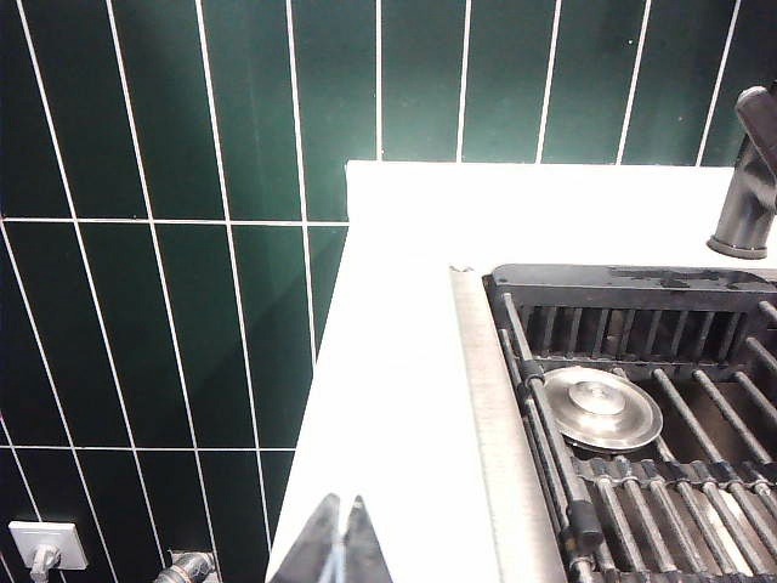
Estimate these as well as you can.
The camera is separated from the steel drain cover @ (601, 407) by 374 millimeters.
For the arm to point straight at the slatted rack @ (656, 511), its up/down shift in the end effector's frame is 197 millimeters down.
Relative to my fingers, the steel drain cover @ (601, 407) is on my right.
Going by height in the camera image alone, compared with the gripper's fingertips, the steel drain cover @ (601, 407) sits higher.
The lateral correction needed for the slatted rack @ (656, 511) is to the right.
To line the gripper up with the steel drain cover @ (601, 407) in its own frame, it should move 144 millimeters to the right and 170 millimeters down.
